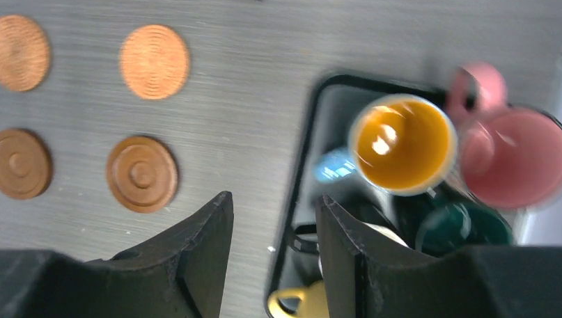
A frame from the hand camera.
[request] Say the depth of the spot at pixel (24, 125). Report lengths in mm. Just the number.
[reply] 452
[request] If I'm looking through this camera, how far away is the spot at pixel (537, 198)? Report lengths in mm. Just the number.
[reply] 244
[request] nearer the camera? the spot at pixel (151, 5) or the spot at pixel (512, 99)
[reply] spot at pixel (512, 99)
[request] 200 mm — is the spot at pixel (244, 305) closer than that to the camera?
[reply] nope
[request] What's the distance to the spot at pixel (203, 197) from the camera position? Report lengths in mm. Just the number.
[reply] 421
